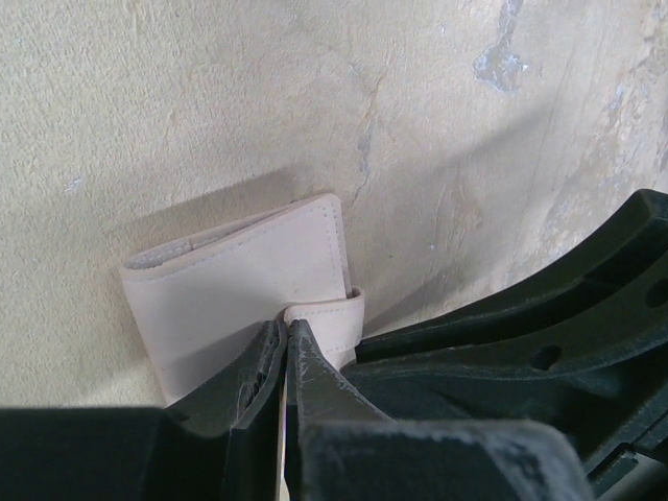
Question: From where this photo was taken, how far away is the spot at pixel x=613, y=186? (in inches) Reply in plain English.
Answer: Close to 11.8 inches.

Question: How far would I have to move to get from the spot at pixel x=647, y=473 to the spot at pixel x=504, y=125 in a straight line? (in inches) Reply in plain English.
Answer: My estimate is 6.0 inches.

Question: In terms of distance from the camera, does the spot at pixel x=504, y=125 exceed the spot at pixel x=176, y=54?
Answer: yes

